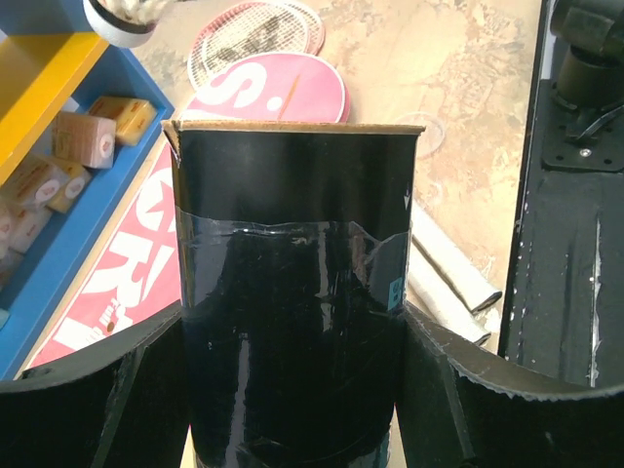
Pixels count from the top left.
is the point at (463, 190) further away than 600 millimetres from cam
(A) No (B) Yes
A

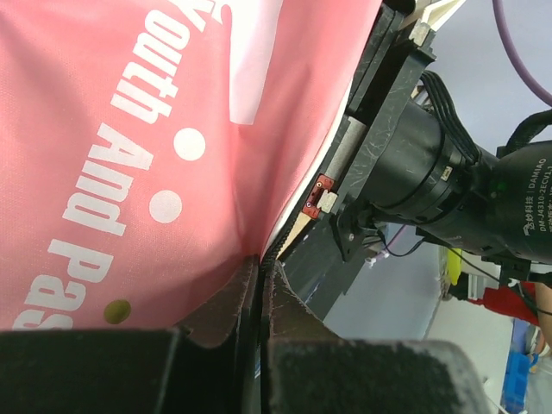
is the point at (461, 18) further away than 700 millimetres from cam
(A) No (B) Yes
A

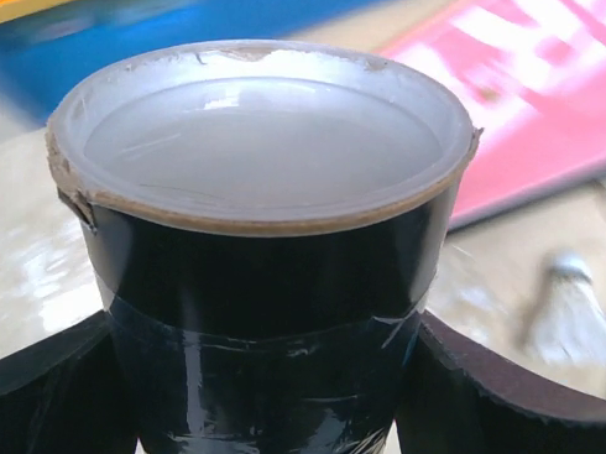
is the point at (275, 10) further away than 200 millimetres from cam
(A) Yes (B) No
A

